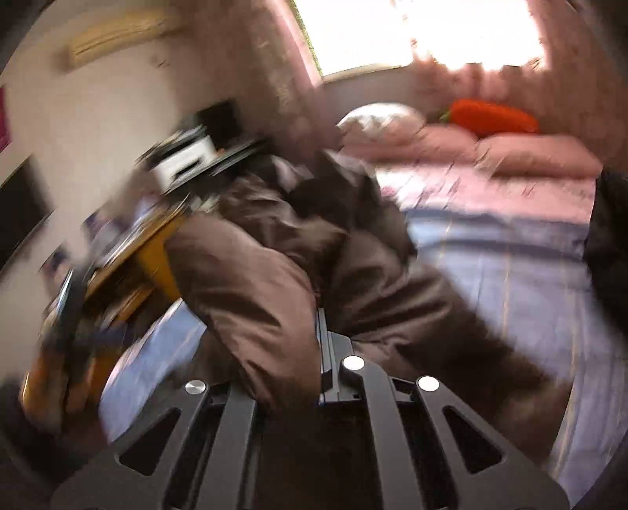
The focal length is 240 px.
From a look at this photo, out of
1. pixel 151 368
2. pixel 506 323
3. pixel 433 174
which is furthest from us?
pixel 433 174

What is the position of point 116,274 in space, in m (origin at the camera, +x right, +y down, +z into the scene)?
(-1.061, 0.102, 0.987)

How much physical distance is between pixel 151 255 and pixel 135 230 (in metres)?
0.211

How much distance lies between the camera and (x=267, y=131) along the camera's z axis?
1.607 metres

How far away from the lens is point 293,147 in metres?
1.568

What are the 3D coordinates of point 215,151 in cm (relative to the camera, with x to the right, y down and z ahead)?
(-60.4, -65.7, 132.0)

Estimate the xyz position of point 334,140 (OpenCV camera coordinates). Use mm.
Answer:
(152, -769, 1455)

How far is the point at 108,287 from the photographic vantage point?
96.3cm

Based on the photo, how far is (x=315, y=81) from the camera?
1.207 m

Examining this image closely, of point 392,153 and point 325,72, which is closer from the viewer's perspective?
point 392,153

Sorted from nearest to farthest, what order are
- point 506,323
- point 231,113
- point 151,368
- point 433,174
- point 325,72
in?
point 506,323
point 151,368
point 433,174
point 325,72
point 231,113

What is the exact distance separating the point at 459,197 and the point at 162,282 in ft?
4.488

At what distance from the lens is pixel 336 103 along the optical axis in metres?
1.315

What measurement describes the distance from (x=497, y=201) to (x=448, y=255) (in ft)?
1.001

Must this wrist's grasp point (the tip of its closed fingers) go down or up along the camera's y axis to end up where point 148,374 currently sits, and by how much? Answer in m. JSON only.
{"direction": "down", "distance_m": 0.243}

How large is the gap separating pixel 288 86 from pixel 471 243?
139.9 centimetres

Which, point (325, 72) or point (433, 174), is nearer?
point (433, 174)

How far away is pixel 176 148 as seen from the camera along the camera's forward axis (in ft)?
3.660

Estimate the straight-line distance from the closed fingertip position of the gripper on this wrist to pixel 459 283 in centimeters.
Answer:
35.0

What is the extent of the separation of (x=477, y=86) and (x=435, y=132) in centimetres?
42.9

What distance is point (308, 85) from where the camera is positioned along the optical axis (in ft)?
3.996

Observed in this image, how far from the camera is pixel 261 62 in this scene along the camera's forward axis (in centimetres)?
120.0

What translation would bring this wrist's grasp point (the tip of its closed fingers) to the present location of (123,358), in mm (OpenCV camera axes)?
(-530, 252, 344)

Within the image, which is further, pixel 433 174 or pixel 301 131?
pixel 301 131

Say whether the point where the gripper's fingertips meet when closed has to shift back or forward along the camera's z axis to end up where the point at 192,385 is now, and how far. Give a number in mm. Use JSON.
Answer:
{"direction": "back", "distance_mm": 59}

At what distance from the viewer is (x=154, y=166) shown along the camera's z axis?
3.479 ft

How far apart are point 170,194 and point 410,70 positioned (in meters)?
1.509
